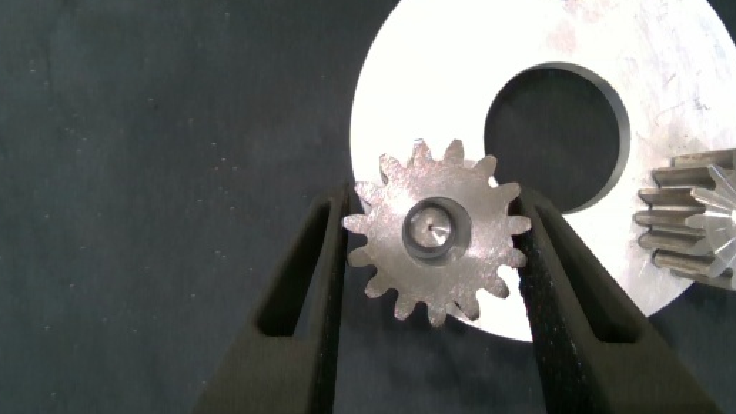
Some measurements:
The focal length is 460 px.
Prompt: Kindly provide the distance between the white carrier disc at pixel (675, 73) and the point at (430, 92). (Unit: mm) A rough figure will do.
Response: 87 millimetres

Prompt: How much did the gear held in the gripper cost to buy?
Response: Can't tell from the photo.

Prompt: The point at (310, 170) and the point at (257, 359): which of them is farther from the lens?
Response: The point at (310, 170)

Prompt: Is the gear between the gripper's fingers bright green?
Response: No, it's grey metal.

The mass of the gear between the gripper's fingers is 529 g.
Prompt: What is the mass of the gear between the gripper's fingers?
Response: 529 g

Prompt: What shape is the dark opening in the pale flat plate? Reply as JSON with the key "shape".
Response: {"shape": "circle"}

